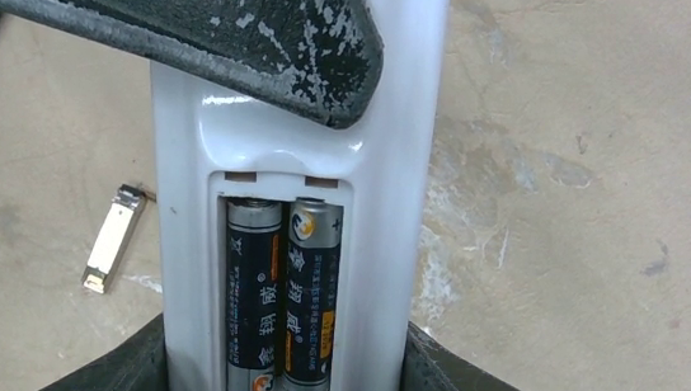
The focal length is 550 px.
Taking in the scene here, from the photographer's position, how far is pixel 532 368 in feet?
0.910

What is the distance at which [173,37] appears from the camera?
7.4 centimetres

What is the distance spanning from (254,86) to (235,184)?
0.79 inches

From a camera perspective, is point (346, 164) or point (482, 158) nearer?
point (346, 164)

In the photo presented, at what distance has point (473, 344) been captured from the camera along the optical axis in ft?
0.918

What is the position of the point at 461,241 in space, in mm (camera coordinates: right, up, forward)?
(59, -24, 289)

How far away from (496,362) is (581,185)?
10.0 centimetres

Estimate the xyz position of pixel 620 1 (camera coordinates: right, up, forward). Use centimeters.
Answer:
(14.5, 10.3, 31.3)

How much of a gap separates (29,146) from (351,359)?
27.6 centimetres

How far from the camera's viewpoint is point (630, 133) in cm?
30.0

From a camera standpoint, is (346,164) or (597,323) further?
(597,323)

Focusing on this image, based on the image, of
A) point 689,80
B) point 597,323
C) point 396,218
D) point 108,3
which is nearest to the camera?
point 108,3

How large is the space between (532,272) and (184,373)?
0.731ft

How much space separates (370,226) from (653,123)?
10.27 inches

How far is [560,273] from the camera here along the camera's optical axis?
0.286 m

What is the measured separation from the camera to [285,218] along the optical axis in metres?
0.097

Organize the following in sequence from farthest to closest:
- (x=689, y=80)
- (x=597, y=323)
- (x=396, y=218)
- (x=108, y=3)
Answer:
(x=689, y=80), (x=597, y=323), (x=396, y=218), (x=108, y=3)

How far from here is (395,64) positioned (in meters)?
0.088

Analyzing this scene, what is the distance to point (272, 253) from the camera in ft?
0.316

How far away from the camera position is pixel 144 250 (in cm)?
28.9

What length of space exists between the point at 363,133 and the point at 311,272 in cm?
2.6

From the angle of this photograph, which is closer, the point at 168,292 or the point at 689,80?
the point at 168,292

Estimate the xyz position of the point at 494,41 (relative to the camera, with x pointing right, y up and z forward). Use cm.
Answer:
(7.9, 8.2, 31.0)
